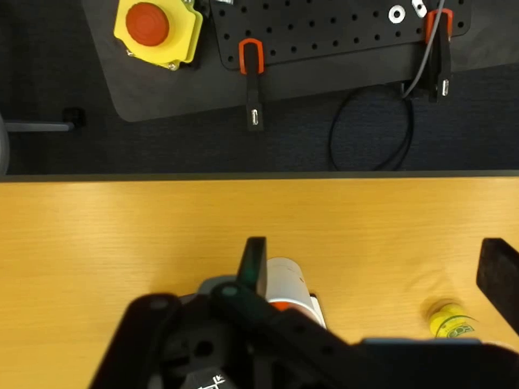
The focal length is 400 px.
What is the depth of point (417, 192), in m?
0.479
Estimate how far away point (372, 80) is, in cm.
50.6
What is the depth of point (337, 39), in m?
0.481
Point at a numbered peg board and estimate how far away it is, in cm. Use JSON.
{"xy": [306, 28], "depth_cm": 47.5}
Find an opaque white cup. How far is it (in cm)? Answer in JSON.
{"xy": [287, 287], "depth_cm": 42.9}
